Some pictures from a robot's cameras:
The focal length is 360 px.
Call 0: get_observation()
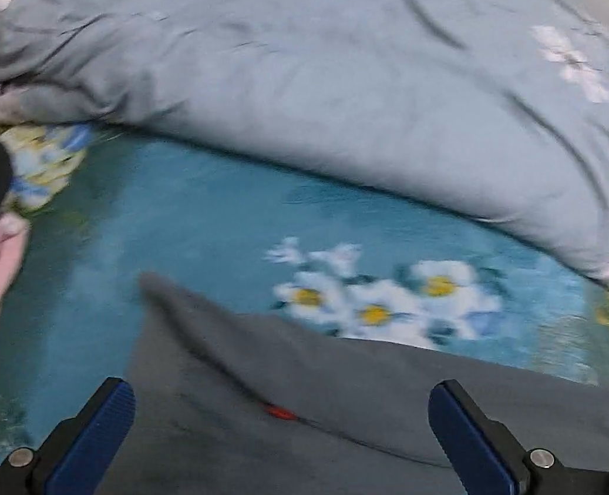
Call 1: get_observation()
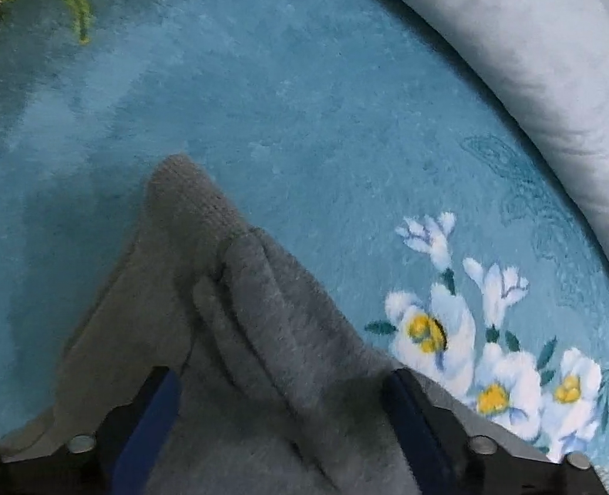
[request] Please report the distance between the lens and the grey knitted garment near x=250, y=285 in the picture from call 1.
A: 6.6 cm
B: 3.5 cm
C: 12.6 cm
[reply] C
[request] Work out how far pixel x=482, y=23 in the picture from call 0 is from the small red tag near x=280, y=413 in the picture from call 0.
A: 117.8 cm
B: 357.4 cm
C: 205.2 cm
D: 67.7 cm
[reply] D
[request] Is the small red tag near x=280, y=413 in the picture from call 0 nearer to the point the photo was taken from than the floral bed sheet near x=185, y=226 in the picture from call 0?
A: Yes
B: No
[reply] A
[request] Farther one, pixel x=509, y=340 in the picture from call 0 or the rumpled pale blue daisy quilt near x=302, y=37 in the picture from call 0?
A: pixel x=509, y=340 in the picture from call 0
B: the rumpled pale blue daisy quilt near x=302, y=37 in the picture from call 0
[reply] B
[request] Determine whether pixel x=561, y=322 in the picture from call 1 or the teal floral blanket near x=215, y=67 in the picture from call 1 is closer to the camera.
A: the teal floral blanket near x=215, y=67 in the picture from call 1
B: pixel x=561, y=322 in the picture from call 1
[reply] A
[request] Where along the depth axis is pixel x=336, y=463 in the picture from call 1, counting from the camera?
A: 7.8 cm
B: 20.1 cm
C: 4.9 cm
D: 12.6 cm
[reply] D
